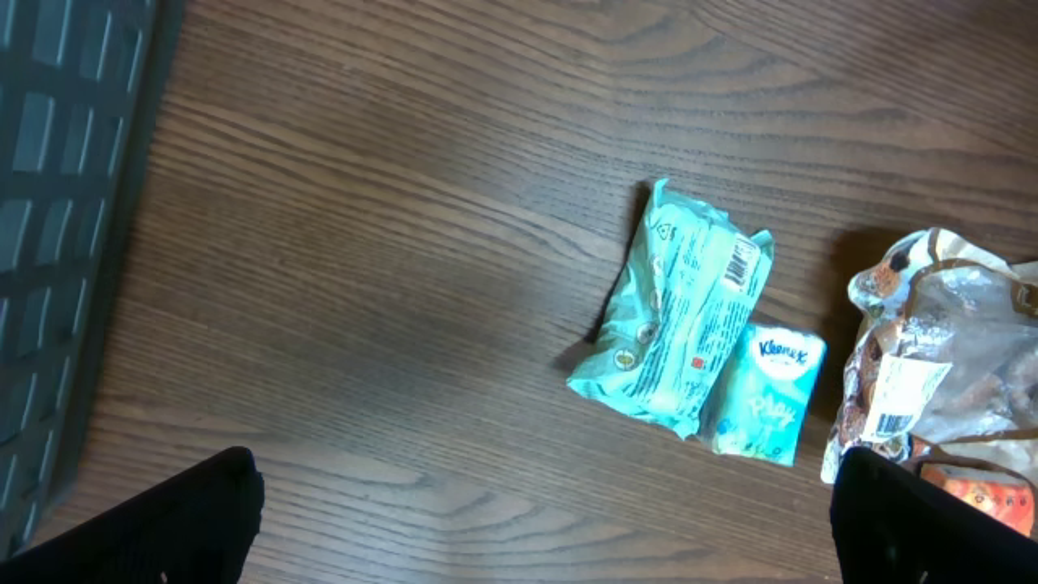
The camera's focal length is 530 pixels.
Input: Would the grey basket at pixel column 85, row 70 mostly fit inside a crop of the image's left half?
Output: yes
Input: If the teal packet at pixel column 690, row 284 were pushed a little toward the left edge of the frame, would it get farther from the centre?
Output: no
